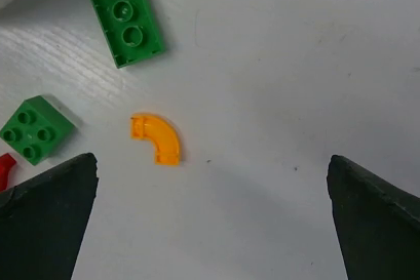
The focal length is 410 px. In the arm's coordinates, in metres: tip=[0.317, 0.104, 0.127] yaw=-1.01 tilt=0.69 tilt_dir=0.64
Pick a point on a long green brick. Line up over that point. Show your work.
Long green brick: at (122, 8)
Going straight down, the gripper lands at: (230, 108)
Error right in the picture ≈ -0.067 m
Error up in the picture ≈ 0.063 m
Picture right, in the arm's axes = (cos(yaw), sin(yaw)) = (cos(-1.01), sin(-1.01)) = (0.532, -0.847)
Picture up, in the arm's axes = (-sin(yaw), cos(yaw)) = (0.847, 0.532)
Move = error right * picture right + error up * picture up = -0.067 * (0.532, -0.847) + 0.063 * (0.847, 0.532) = (0.018, 0.090) m
New position = tip + move = (0.317, 0.104) + (0.018, 0.090) = (0.335, 0.194) m
Distance to move = sqrt(0.018^2 + 0.090^2) = 0.092 m
Lined up to begin with (within 0.02 m)? 0.092 >= 0.02, so no
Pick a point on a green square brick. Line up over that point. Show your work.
Green square brick: at (37, 129)
Going straight down, the gripper lands at: (230, 108)
Error right in the picture ≈ -0.121 m
Error up in the picture ≈ -0.012 m
Picture right, in the arm's axes = (cos(yaw), sin(yaw)) = (cos(-1.01), sin(-1.01)) = (0.532, -0.847)
Picture up, in the arm's axes = (-sin(yaw), cos(yaw)) = (0.847, 0.532)
Move = error right * picture right + error up * picture up = -0.121 * (0.532, -0.847) + (-0.012) * (0.847, 0.532) = (-0.075, 0.096) m
New position = tip + move = (0.317, 0.104) + (-0.075, 0.096) = (0.242, 0.200) m
Distance to move = sqrt((-0.075)^2 + 0.096^2) = 0.122 m
Lined up to begin with (within 0.02 m)? 0.122 >= 0.02, so no
